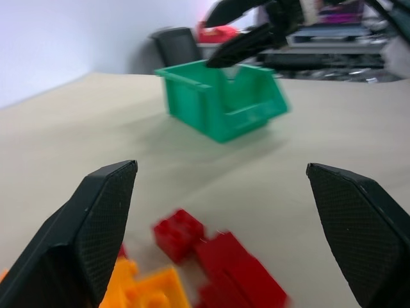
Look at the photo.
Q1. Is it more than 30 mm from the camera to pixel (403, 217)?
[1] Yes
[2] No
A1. [1] Yes

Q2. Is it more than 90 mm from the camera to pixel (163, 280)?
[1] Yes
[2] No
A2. [1] Yes

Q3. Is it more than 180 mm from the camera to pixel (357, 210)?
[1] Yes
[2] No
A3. [2] No

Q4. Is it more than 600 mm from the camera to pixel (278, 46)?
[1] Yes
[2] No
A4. [2] No

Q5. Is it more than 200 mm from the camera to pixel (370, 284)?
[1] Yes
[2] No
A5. [2] No

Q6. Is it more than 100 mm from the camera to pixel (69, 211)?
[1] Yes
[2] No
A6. [2] No

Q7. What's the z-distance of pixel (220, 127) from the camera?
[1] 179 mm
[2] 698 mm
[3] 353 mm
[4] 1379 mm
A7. [3] 353 mm

